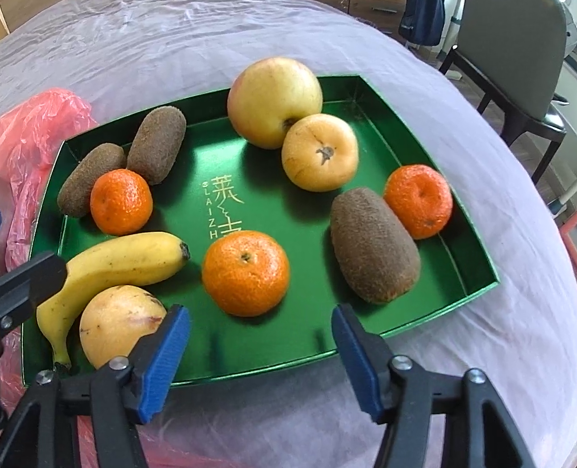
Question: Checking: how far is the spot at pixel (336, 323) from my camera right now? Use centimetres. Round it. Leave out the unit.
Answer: 11

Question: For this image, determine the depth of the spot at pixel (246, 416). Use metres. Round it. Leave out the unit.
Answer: 0.11

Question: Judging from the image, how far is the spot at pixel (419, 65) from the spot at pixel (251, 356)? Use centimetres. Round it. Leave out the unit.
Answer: 43

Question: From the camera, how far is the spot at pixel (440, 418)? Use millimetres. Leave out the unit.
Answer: 107

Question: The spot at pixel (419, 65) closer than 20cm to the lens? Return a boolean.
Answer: false

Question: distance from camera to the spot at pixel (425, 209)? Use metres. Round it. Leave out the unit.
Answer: 0.15

